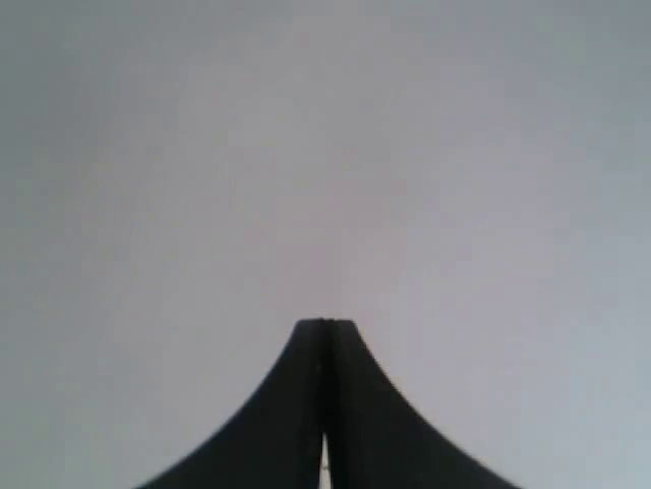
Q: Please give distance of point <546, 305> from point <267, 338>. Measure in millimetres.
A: 303 millimetres
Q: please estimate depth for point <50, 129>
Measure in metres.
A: 0.575 metres
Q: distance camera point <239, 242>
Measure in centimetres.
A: 55.8 centimetres
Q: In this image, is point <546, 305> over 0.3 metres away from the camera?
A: Yes
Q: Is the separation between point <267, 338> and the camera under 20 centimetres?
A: No
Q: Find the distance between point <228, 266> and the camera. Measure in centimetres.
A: 55.9 centimetres
